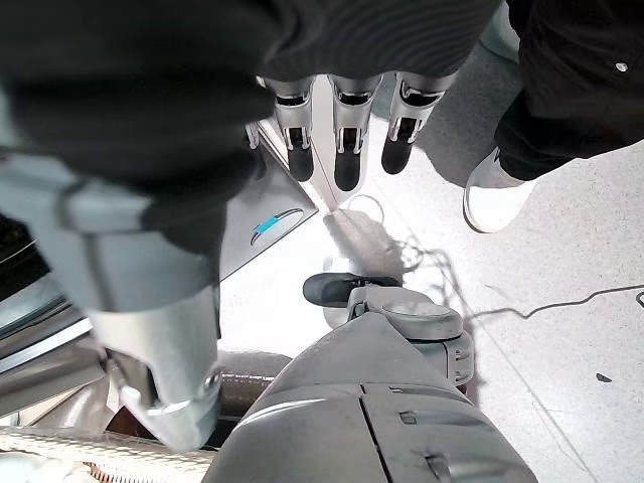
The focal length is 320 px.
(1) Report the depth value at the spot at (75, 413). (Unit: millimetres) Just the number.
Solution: 567
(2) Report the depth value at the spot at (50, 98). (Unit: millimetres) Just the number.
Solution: 40
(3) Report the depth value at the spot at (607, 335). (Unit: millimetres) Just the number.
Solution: 567
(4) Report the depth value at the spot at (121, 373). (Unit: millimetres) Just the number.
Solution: 80
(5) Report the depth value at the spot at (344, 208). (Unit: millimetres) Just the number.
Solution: 617
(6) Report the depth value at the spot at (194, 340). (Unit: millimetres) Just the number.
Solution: 79
